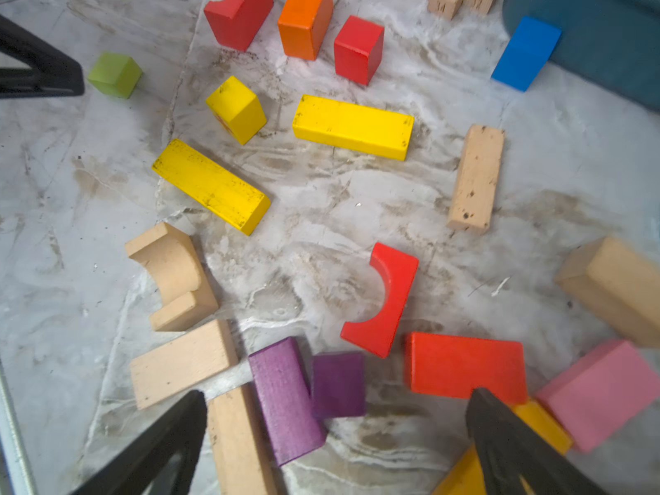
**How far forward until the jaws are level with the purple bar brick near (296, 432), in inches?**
1.4 inches forward.

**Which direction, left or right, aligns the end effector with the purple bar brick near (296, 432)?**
Left, no doubt.

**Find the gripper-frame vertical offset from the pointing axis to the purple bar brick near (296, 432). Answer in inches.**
The gripper should go 2.8 inches down.

